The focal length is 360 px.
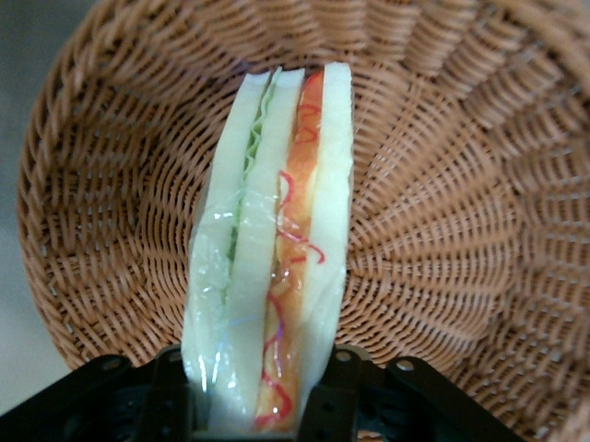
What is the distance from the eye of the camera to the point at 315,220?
116 mm

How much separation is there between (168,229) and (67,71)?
96 mm

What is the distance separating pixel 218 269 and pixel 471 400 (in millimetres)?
81

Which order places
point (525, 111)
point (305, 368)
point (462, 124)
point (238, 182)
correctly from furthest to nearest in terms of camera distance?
point (462, 124) > point (525, 111) > point (238, 182) > point (305, 368)

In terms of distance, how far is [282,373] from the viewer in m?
0.101

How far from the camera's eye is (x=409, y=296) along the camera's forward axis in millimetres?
199

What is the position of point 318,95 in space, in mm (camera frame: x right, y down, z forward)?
(8, -51, 141)

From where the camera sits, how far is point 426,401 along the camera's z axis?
0.320 ft

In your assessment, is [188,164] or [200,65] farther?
[188,164]

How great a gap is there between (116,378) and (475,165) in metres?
0.173

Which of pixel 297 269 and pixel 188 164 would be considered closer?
pixel 297 269

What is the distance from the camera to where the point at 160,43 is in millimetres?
153

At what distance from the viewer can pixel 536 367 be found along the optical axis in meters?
0.177

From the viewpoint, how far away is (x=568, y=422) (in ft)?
0.534

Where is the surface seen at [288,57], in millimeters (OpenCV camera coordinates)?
(-5, -81, 171)

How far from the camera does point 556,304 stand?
17.0 centimetres

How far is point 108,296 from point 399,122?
0.625ft
